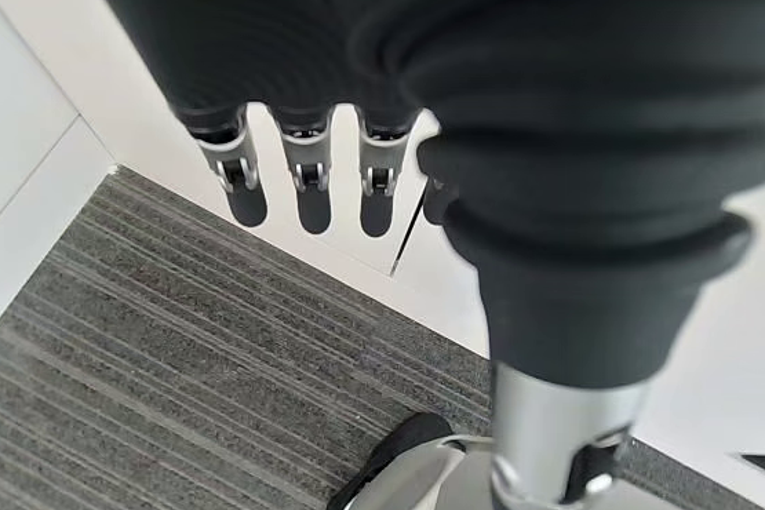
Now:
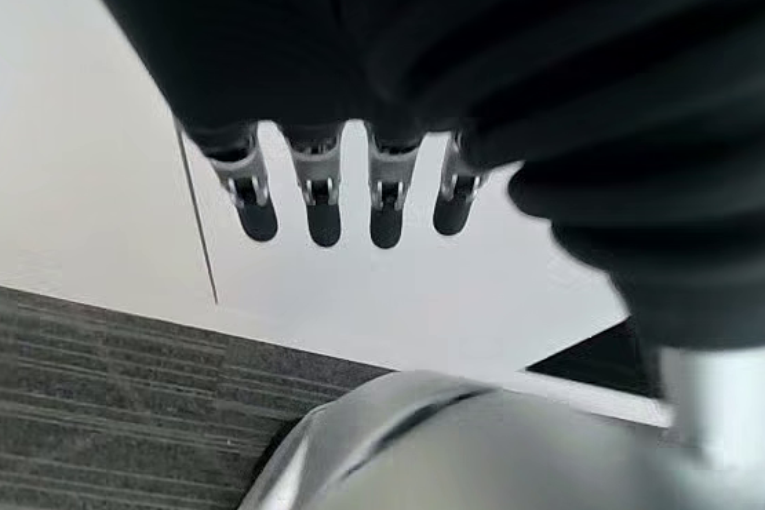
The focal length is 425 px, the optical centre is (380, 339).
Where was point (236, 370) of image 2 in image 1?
[383, 345]
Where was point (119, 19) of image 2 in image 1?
on the gripper
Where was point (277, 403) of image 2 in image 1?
[416, 392]
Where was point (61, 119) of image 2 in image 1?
hidden
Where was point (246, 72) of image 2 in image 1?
on the gripper
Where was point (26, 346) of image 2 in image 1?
[202, 266]
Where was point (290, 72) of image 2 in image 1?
on the gripper
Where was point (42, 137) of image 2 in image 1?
hidden
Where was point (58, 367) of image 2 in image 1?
[224, 294]
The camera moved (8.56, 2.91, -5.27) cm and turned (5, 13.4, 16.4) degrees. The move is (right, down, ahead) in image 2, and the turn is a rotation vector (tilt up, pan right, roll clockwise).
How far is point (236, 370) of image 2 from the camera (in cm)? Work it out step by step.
Match in image 1: (383, 345)
Lens distortion: small
With the camera's turn undone = (383, 345) rotated by (-5, -13.4, -16.4) degrees = (290, 396)
Shift in x = 290 - 236 = 54 px
Pixels from centre = 290 - 380 = -90 px
Depth = (focal length · move right - pixels from centre · move ahead) / shift = (425 · 8.56 - (-90) · (-5.27)) / 54 = (3638 - 474.3) / 54 = 3163.7 / 54 = 58.6 cm
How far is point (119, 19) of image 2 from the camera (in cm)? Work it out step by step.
Match in image 1: it moves with the camera, so can't triangulate
Estimated depth ≈ 6.2 cm
